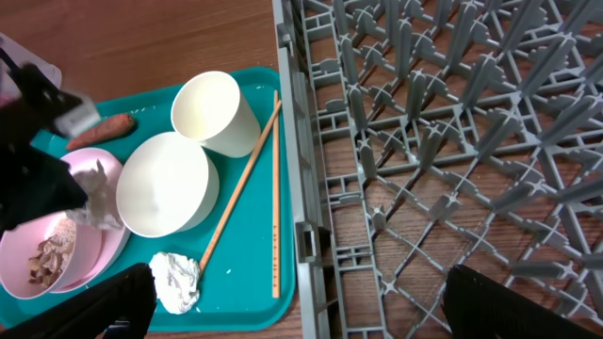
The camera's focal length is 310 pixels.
From the camera's view, to catch the white cup at x=214, y=119 before it topples sideways into the carrot at x=118, y=125, put the support on its left or right side?
left
Measuring horizontal pixel position from the image's left edge, is the carrot at x=118, y=125 nearer to that edge than the white cup at x=214, y=119?
yes
